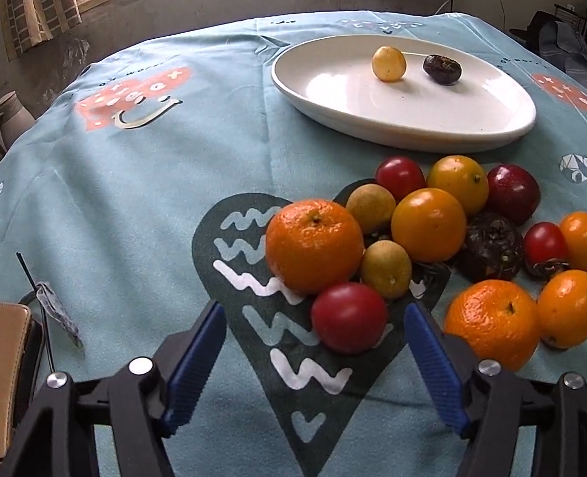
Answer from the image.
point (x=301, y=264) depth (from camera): 0.132 m.
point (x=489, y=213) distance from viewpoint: 0.153 m.
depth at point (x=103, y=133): 0.255 m.
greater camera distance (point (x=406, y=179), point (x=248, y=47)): Point (x=248, y=47).
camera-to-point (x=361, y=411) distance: 0.110 m.
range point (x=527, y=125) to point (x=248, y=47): 0.358 m.
